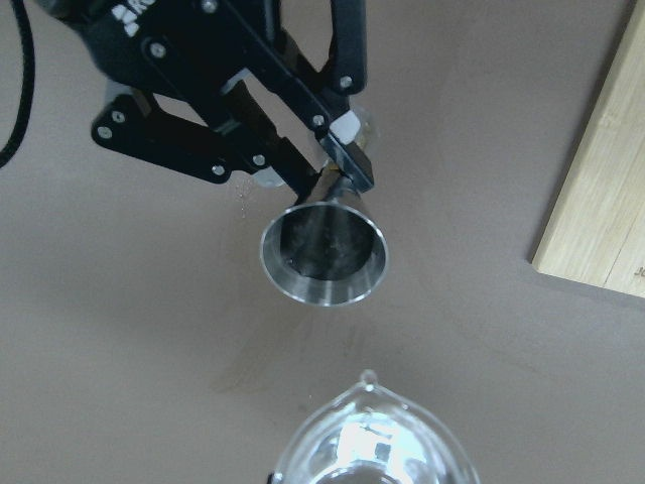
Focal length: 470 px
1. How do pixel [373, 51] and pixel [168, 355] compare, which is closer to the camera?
pixel [373, 51]
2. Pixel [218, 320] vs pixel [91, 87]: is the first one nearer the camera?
No
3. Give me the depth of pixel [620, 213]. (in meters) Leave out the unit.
0.412
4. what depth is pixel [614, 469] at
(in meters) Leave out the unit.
0.521
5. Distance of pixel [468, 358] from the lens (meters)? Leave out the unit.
0.494
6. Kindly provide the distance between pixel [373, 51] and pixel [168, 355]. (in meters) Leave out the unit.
0.389
